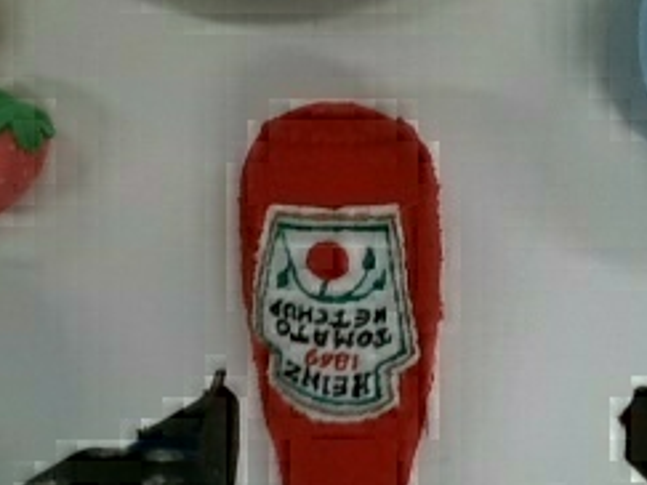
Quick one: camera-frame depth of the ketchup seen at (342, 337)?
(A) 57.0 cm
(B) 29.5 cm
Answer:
(B) 29.5 cm
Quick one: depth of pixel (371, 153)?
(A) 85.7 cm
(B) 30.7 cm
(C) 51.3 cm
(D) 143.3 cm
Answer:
(B) 30.7 cm
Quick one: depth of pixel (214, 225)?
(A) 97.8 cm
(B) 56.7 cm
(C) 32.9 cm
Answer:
(C) 32.9 cm
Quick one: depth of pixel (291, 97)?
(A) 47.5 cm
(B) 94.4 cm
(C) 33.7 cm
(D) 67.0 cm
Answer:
(C) 33.7 cm
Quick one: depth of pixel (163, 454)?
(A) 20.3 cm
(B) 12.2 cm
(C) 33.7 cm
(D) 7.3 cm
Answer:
(B) 12.2 cm
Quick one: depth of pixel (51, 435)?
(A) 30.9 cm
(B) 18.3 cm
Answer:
(A) 30.9 cm
